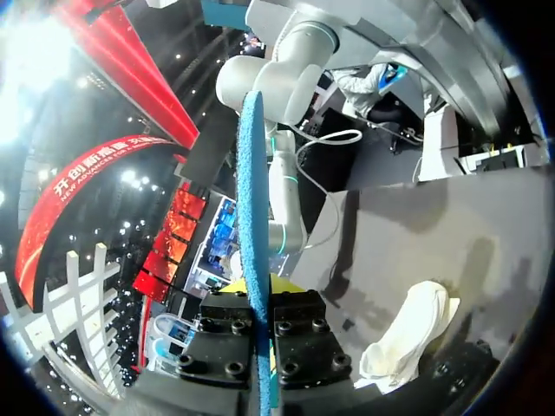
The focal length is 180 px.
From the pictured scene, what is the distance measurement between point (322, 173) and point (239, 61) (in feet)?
7.505

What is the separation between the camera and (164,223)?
587.8cm

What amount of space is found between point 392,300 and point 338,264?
30.0 cm

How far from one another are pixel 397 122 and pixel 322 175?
1364 mm

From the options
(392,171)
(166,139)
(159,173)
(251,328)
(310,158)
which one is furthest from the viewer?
(159,173)

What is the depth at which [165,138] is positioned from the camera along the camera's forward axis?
15.932 feet

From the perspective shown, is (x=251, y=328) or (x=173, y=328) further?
(x=173, y=328)

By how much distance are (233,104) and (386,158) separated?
2007 millimetres

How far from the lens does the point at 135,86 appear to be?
242.6 cm

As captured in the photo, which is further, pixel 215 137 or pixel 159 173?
pixel 159 173

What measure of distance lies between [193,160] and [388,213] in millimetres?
2251

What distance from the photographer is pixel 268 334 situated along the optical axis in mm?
75

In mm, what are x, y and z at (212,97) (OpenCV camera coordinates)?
(-2226, -4130, 5751)

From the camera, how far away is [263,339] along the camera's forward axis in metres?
0.075

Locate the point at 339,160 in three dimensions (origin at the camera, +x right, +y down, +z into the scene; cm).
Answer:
(98.2, -67.3, 246.3)

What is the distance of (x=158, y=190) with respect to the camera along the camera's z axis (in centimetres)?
567.1

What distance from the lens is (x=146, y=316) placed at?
5001 mm

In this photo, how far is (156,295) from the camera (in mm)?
5266

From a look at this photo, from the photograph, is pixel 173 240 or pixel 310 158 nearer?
pixel 310 158

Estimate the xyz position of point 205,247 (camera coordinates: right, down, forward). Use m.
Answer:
(-2.309, 1.396, 6.016)

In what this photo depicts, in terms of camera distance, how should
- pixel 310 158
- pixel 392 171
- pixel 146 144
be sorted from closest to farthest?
pixel 392 171
pixel 310 158
pixel 146 144

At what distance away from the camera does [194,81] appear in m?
4.677

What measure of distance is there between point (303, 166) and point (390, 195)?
194.6 centimetres
